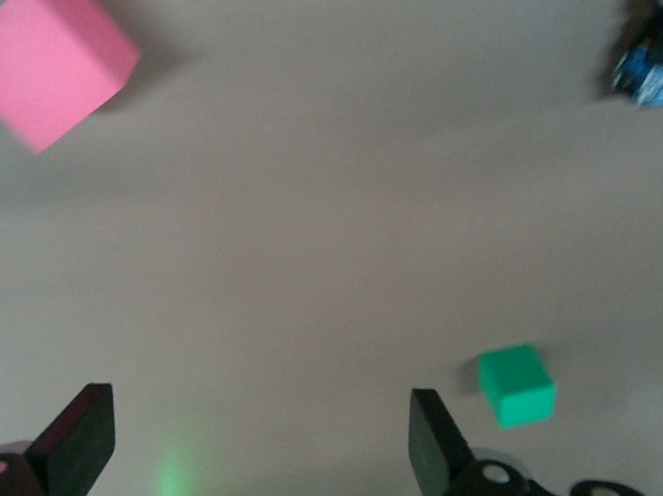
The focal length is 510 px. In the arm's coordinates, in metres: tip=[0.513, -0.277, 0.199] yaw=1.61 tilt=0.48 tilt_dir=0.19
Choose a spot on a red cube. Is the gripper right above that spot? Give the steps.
Red cube: pixel (40, 57)
Spot straight below the gripper: (252, 154)
Offset right in the picture ≈ -0.094 m
Offset up in the picture ≈ 0.084 m
Picture right, in the arm's axes = (cos(yaw), sin(yaw)) = (cos(1.61), sin(1.61)) = (-0.039, 0.999)
Picture up, in the arm's axes = (-sin(yaw), cos(yaw)) = (-0.999, -0.039)
Move = offset right * picture right + offset up * picture up = -0.094 * (-0.039, 0.999) + 0.084 * (-0.999, -0.039) = (-0.080, -0.097) m
Goal = tip + move = (0.513, -0.277) + (-0.080, -0.097) = (0.433, -0.374) m
Length of the move = sqrt((-0.080)^2 + (-0.097)^2) = 0.126 m
Lined up (within 0.02 m)? 0.126 >= 0.02, so no
